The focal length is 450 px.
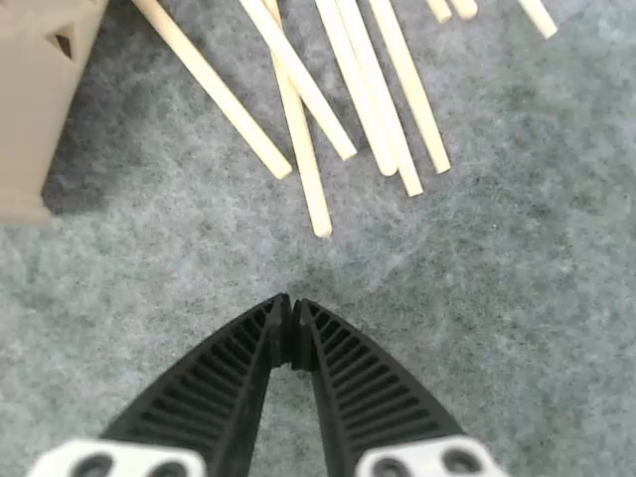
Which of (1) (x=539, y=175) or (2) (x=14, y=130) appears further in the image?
(1) (x=539, y=175)

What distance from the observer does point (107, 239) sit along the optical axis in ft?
0.44

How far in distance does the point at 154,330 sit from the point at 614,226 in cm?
14.4

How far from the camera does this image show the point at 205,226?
135mm

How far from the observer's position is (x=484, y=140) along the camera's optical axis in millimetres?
141

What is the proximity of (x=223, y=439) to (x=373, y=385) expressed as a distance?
1.26 inches

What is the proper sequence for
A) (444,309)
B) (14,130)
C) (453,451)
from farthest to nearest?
1. (444,309)
2. (14,130)
3. (453,451)

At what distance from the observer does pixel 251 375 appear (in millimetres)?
97

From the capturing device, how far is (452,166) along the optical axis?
0.458 feet

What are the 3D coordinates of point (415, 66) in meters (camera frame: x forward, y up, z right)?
(0.142, 0.055, 0.029)

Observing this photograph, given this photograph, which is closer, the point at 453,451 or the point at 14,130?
the point at 453,451

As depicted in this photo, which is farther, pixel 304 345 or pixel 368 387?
pixel 304 345

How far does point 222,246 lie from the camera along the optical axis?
135 mm

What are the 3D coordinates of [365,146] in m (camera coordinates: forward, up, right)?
(0.139, 0.029, 0.012)

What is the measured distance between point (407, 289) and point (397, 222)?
21 mm

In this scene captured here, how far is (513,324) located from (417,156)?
5.9 cm

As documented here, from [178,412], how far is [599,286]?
126 millimetres

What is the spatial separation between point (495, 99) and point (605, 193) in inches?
1.78

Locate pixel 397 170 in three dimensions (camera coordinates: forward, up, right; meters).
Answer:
(0.138, 0.022, 0.023)

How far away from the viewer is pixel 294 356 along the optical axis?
125mm

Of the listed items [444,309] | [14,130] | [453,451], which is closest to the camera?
[453,451]

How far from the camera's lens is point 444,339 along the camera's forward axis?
0.445 ft

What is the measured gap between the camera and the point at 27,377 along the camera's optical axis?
5.12 inches
